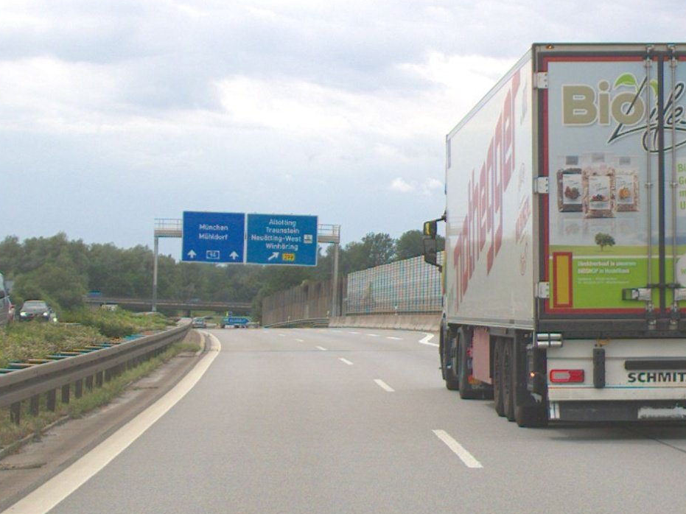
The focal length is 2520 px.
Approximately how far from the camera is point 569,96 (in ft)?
79.9

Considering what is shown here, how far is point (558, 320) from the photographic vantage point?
83.4 ft

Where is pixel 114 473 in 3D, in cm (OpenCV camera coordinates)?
(-193, 182, 2127)

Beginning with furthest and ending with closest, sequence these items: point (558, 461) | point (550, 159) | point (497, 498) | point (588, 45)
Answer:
point (550, 159)
point (588, 45)
point (558, 461)
point (497, 498)

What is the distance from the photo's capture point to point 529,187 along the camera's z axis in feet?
93.8

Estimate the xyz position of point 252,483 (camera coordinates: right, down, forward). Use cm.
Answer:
(-72, 179, 2009)

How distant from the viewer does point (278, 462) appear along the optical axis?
73.7ft

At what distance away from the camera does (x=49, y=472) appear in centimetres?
2133

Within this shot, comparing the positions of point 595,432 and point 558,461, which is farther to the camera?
point 595,432

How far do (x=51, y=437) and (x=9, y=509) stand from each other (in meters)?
8.75

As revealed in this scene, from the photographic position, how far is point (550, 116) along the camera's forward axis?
26.2 metres

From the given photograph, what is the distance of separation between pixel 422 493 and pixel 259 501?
4.71 feet

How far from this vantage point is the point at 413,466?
2189 centimetres

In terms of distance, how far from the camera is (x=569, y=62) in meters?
24.3

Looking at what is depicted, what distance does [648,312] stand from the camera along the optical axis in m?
24.4

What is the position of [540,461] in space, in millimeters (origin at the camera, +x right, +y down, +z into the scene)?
(1741, 1790, 22214)

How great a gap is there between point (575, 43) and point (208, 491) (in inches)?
285

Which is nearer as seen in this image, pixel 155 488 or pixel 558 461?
pixel 155 488

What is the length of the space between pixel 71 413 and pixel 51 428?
9.23 ft

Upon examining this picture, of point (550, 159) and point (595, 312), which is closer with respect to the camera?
point (595, 312)

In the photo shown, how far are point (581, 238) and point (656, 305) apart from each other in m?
2.62

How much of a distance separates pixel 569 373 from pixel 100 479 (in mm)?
5945

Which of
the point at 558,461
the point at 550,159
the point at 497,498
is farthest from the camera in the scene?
the point at 550,159
